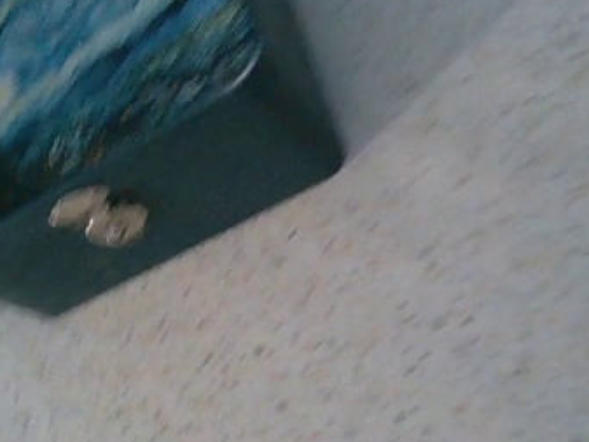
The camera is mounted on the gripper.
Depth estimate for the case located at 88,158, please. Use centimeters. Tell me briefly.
Along the camera's viewing axis, the case located at 88,158 is 23.6 centimeters out.
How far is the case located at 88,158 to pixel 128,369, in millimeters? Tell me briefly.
A straight line from the case located at 88,158 to pixel 128,369 would be 101 millimeters long.
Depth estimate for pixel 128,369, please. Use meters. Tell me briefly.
The range from the camera to pixel 128,369 is 0.290 meters.
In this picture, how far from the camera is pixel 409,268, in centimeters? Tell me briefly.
The camera is separated from pixel 409,268 by 24.8 centimeters.
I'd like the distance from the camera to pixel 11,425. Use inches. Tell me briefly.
Seen from the camera, pixel 11,425 lies at a depth of 12.2 inches.
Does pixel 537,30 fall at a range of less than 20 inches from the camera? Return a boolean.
true
